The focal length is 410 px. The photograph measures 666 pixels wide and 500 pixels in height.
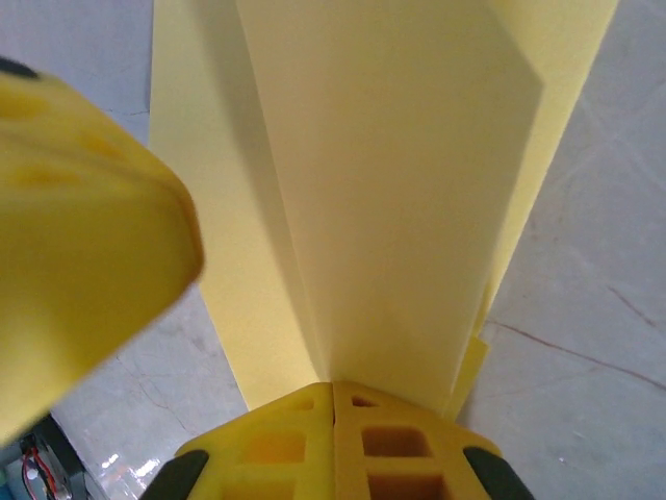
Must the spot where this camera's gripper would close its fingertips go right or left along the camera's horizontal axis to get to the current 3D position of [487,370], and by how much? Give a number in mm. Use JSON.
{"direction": "right", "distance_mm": 25}

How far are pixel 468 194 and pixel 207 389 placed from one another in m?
0.11

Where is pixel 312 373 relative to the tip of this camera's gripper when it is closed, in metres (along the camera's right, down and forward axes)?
(-0.005, -0.007, 0.003)

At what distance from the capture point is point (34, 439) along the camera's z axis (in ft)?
1.06

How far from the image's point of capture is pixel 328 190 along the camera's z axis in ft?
0.25

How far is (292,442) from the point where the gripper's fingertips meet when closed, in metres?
0.02

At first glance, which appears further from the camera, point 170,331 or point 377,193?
point 170,331

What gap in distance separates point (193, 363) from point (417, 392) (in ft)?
0.28

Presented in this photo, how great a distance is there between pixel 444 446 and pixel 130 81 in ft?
0.38

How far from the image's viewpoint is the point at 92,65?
122 mm

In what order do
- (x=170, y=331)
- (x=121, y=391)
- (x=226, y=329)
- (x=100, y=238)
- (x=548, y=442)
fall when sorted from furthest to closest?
(x=121, y=391) → (x=170, y=331) → (x=226, y=329) → (x=548, y=442) → (x=100, y=238)

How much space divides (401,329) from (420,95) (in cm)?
4.0

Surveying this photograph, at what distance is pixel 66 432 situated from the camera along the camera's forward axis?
0.979ft

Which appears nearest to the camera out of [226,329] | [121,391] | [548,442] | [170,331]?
[548,442]

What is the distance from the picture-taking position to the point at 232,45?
0.08 metres

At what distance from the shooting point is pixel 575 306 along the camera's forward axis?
5.6cm

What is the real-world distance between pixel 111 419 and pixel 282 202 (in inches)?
7.64

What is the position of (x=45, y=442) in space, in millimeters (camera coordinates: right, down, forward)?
(-216, 146, 309)

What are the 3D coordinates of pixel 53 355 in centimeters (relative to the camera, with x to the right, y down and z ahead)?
(-2.9, 1.1, 4.3)

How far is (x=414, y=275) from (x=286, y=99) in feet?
0.13

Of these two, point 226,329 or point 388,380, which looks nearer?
point 388,380

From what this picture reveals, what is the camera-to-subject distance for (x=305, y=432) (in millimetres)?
70

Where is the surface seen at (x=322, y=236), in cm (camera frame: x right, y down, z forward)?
(-0.1, -0.3, 8.1)

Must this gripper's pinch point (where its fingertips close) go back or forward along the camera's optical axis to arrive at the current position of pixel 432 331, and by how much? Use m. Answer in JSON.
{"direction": "back", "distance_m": 0.022}

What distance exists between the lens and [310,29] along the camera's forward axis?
70 millimetres

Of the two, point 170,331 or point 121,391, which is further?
point 121,391

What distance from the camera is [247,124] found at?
8.6cm
